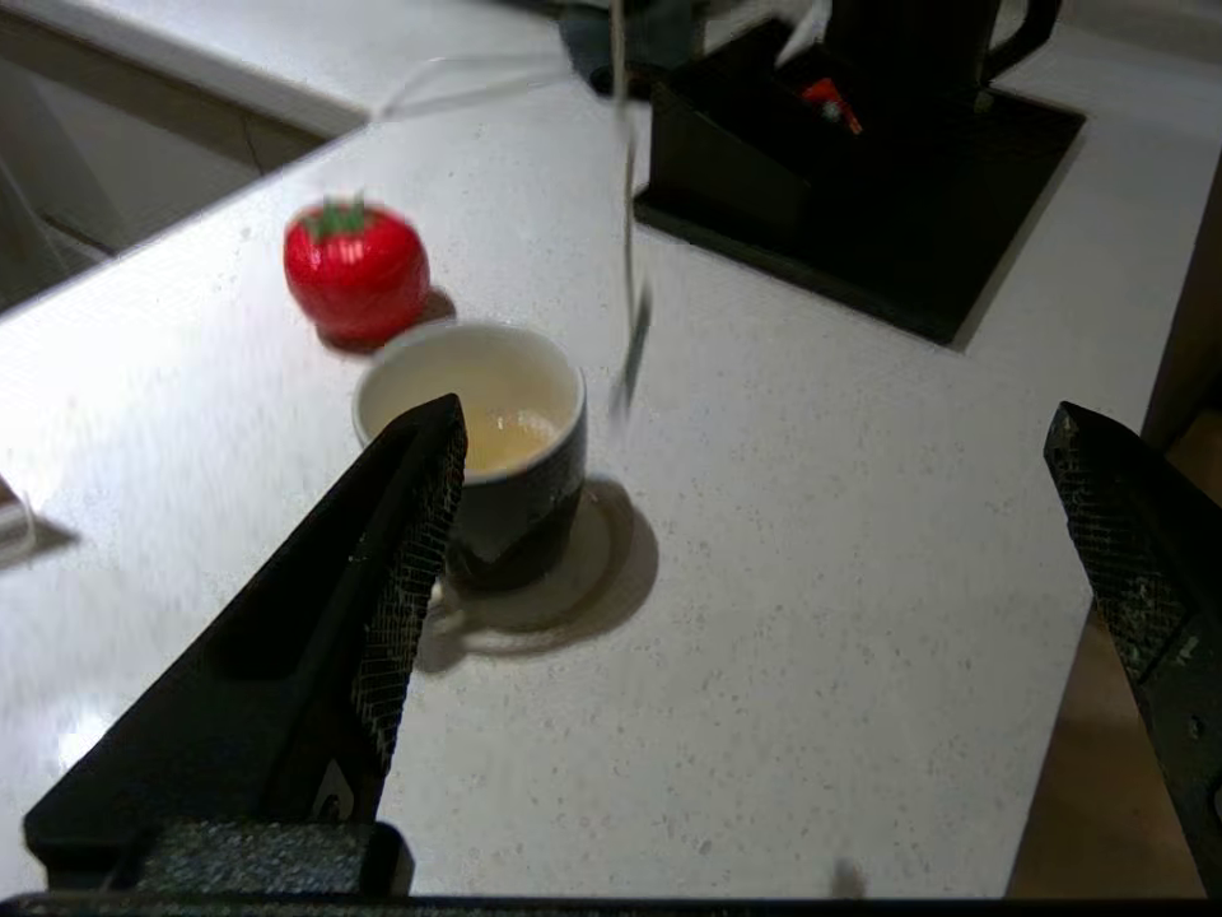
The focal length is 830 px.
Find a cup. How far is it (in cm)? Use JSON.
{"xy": [519, 489], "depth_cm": 32.1}
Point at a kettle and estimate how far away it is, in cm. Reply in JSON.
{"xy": [912, 59], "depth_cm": 62.3}
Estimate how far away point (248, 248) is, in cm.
54.7
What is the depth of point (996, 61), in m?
0.661
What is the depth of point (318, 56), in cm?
73.3
